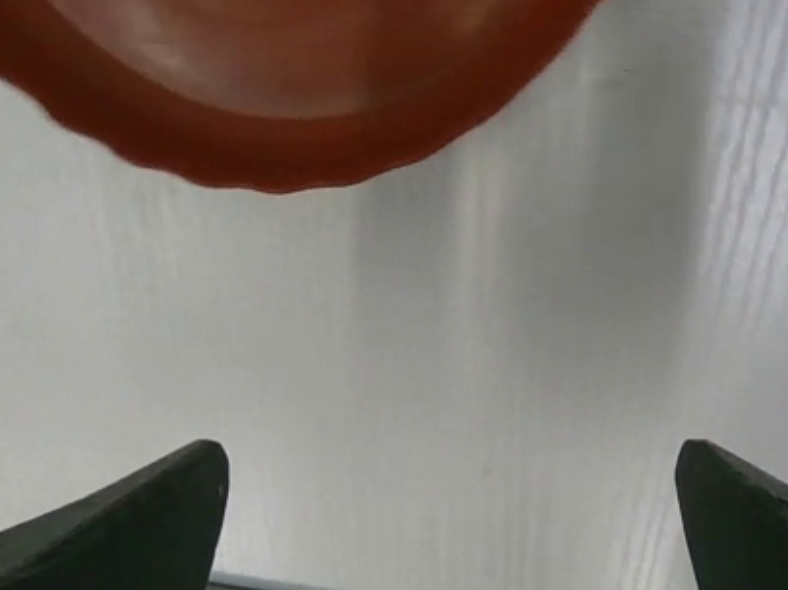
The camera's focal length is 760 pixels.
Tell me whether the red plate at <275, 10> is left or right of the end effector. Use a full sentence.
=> To center on the red plate at <275, 10>, the arm must translate left.
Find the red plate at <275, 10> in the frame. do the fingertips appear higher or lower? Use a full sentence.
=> In the frame, the fingertips appear lower than the red plate at <275, 10>.
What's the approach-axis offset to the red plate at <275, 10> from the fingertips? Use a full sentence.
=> Depth-wise, along the approach, the red plate at <275, 10> lies in front of the fingers by 8.7 centimeters.
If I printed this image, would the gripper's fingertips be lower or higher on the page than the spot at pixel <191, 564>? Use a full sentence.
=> In the image, the gripper's fingertips appear higher than the spot at pixel <191, 564>.
